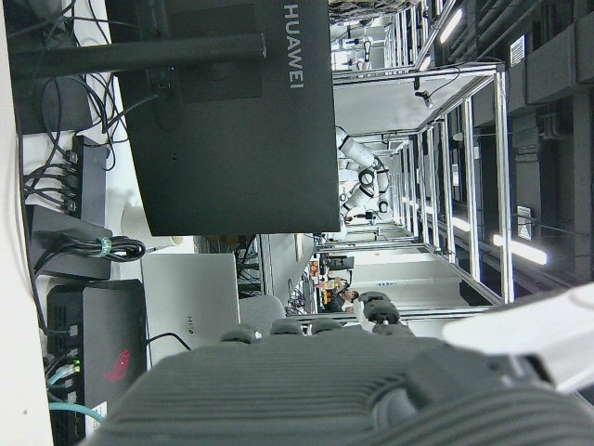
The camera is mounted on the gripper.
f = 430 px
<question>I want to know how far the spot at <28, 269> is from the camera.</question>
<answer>49.7 centimetres</answer>
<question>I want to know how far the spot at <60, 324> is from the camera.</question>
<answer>61.1 centimetres</answer>
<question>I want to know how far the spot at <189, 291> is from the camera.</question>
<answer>83.9 centimetres</answer>
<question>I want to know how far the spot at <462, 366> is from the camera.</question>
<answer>8.0 centimetres</answer>
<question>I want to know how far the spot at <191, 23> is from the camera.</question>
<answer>63.1 centimetres</answer>
